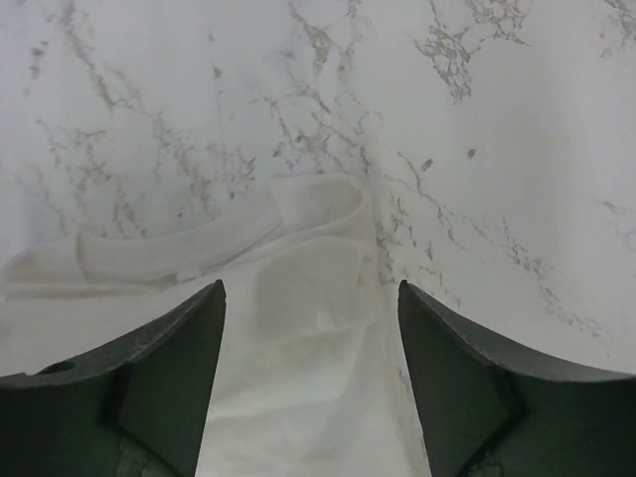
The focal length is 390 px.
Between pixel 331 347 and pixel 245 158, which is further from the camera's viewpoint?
pixel 245 158

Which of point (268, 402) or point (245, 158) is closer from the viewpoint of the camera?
point (268, 402)

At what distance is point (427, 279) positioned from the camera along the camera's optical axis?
0.230 metres

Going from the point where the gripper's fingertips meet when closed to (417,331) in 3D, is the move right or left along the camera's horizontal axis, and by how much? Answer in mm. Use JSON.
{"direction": "right", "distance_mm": 36}

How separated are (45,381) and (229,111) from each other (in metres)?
0.218

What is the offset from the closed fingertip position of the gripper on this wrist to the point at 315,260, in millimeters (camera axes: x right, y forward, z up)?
(2, 62, 9)

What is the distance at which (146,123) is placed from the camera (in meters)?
0.258

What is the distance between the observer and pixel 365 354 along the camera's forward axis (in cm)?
21.5

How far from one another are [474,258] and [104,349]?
0.199 m

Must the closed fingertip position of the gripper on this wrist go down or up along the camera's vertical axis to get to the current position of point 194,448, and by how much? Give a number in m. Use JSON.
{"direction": "down", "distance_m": 0.043}

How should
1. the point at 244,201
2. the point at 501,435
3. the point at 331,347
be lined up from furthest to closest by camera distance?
the point at 244,201 → the point at 331,347 → the point at 501,435

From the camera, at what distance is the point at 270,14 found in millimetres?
254

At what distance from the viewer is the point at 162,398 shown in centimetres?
9.3

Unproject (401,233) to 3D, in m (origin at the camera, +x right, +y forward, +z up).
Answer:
(0.052, 0.233, 0.004)

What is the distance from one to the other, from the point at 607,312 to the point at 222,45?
28.7 centimetres

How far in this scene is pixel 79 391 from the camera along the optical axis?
0.199 feet

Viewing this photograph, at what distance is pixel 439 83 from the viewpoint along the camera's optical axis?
9.37 inches

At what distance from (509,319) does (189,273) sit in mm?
195

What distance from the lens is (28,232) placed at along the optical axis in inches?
10.29

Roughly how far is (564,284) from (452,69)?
0.474 feet

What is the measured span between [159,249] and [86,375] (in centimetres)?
19.3

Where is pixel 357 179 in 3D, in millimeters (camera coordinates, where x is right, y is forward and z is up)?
(25, 239, 37)

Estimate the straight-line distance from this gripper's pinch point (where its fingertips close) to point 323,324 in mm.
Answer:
67

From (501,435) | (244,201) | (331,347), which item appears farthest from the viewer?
(244,201)

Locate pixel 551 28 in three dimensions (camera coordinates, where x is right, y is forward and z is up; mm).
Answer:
(143, 233, 128)

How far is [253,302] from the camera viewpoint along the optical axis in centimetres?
20.9

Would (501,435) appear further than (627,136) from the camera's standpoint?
No
